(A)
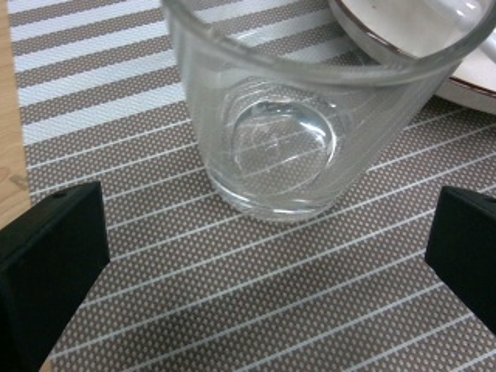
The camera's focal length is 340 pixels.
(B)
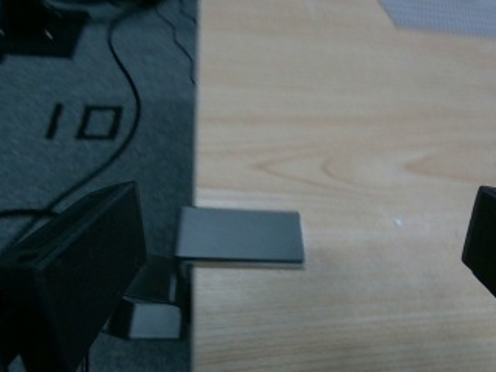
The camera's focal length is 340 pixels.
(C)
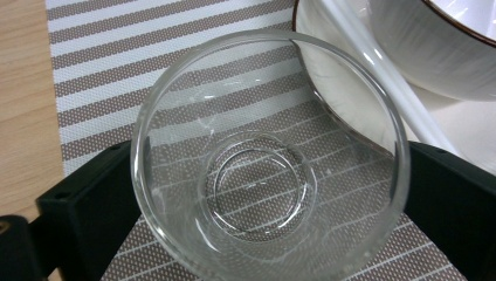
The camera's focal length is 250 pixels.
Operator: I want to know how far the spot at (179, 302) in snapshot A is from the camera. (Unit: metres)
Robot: 0.119
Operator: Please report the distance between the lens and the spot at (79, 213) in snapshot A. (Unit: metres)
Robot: 0.076
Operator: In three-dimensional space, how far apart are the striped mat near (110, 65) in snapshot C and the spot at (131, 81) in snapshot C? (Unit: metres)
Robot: 0.021
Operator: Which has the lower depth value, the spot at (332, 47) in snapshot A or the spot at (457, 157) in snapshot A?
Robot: spot at (457, 157) in snapshot A
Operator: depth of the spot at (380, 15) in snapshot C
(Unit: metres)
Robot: 0.124
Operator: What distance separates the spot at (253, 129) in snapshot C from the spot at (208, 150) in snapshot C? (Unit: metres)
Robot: 0.027
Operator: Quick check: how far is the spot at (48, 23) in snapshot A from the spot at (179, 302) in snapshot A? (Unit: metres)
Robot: 0.162
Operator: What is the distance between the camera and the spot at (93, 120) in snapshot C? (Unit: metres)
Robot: 0.158
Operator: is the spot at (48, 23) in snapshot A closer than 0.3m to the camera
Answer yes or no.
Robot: Yes
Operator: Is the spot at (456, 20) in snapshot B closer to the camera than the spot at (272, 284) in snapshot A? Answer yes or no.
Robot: No
